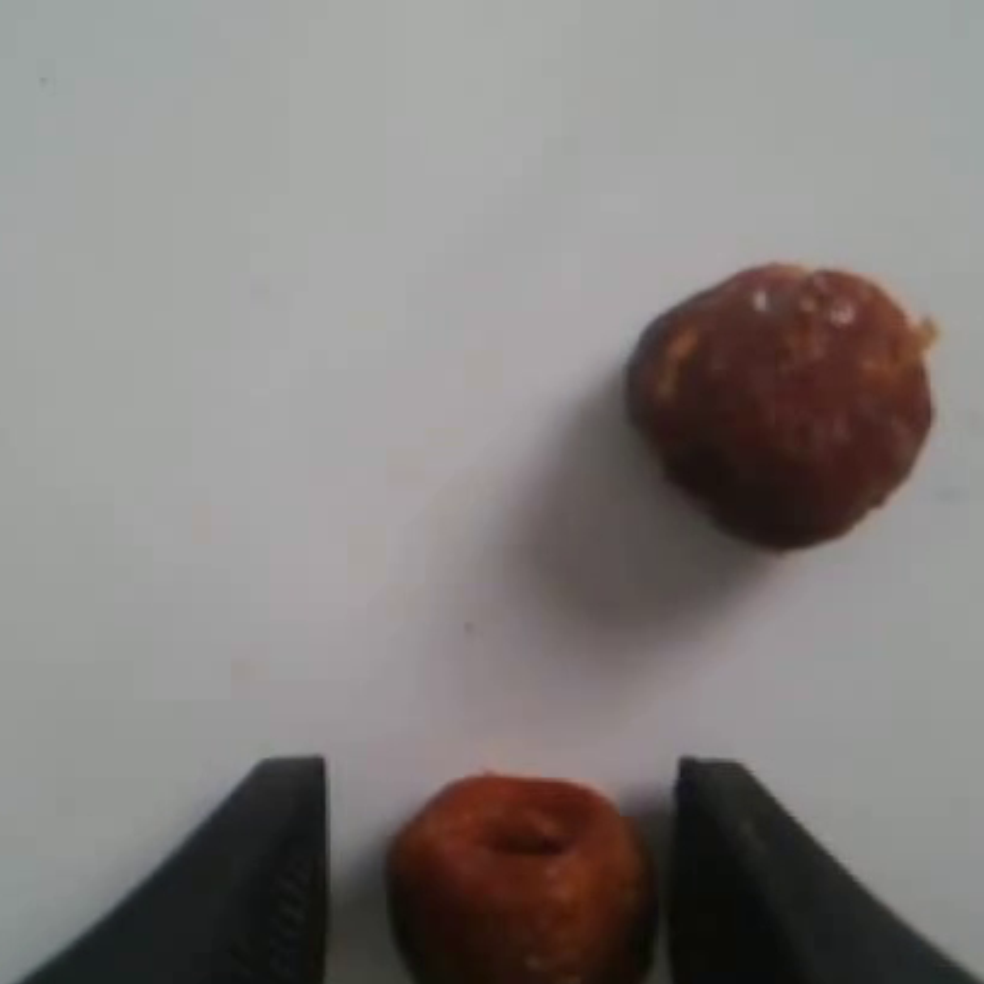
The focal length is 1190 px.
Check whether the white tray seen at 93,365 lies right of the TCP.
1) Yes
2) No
2

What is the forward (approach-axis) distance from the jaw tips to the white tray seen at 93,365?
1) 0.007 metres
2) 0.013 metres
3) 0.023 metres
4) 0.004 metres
3

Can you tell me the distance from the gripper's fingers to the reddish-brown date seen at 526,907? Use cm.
1.2 centimetres

